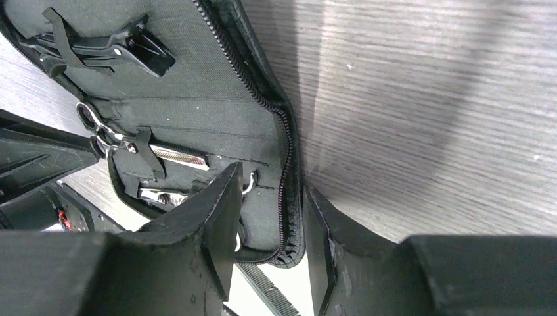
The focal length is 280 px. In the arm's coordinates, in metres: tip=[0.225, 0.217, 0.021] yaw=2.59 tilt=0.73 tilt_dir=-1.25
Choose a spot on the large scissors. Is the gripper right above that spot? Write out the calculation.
Large scissors: at (103, 145)
Going straight down, the gripper lands at: (276, 189)
Gap right in the image ≈ -0.185 m
Gap up in the image ≈ -0.019 m, after correcting for the viewing angle (in raw pixels, the point is above the landing spot)
Image right, in the arm's axes = (cos(yaw), sin(yaw)) = (cos(2.59), sin(2.59)) = (-0.852, 0.524)
Image up, in the arm's axes = (-sin(yaw), cos(yaw)) = (-0.524, -0.852)
Move = gap right · image right + gap up · image up = -0.185 · (-0.852, 0.524) + (-0.019) · (-0.524, -0.852) = (0.168, -0.081) m
Target = tip + move = (0.225, 0.217) + (0.168, -0.081) = (0.393, 0.136) m
Distance to move = √(0.168² + (-0.081)²) = 0.187 m
Lined up (within 0.02 m)? 0.187 ≥ 0.02, so no
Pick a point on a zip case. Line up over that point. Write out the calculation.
Zip case: at (184, 111)
Going straight down, the gripper lands at: (276, 189)
Gap right in the image ≈ -0.068 m
Gap up in the image ≈ 0.031 m
Image right, in the arm's axes = (cos(yaw), sin(yaw)) = (cos(2.59), sin(2.59)) = (-0.852, 0.524)
Image up, in the arm's axes = (-sin(yaw), cos(yaw)) = (-0.524, -0.852)
Move = gap right · image right + gap up · image up = -0.068 · (-0.852, 0.524) + 0.031 · (-0.524, -0.852) = (0.042, -0.062) m
Target = tip + move = (0.225, 0.217) + (0.042, -0.062) = (0.267, 0.155) m
Distance to move = √(0.042² + (-0.062)²) = 0.075 m
Lined up to begin with (within 0.02 m)? 0.075 ≥ 0.02, so no
